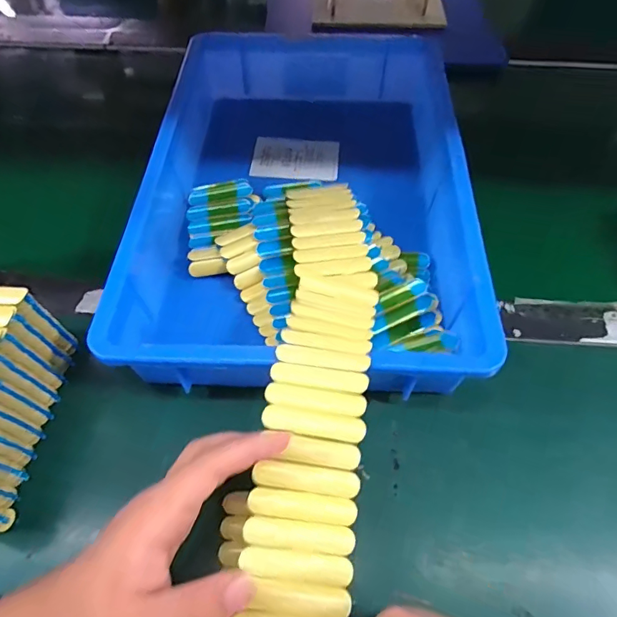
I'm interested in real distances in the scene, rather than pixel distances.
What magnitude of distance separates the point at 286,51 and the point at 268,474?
51.7 cm

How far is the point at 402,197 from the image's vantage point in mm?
513

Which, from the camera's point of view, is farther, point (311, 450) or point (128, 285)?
point (128, 285)

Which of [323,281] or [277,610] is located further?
[323,281]

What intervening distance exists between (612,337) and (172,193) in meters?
0.429

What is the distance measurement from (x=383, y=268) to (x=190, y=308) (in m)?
0.181

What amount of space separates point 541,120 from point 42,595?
189.5 centimetres

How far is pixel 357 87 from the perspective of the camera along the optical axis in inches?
23.29

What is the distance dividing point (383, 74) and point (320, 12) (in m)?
0.211

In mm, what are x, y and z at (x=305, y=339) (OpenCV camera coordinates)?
(-2, 21, 320)

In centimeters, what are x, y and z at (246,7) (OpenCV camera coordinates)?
(-15.0, -73.5, 112.6)

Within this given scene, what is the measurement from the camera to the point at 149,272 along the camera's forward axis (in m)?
0.399

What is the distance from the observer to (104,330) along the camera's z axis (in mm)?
324

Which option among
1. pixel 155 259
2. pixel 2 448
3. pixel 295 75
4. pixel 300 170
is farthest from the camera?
pixel 295 75

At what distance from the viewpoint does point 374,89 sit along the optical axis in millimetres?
588

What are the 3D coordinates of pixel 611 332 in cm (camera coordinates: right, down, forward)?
(27.2, 2.2, 41.3)

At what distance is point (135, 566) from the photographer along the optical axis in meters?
0.228

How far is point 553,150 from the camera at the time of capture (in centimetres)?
164.2

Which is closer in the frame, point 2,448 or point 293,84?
point 2,448

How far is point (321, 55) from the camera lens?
57.7 centimetres

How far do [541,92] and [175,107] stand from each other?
157.0 cm

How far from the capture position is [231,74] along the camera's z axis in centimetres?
58.1

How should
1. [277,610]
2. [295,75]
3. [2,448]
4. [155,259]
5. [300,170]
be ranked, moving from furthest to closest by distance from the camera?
[295,75]
[300,170]
[155,259]
[2,448]
[277,610]
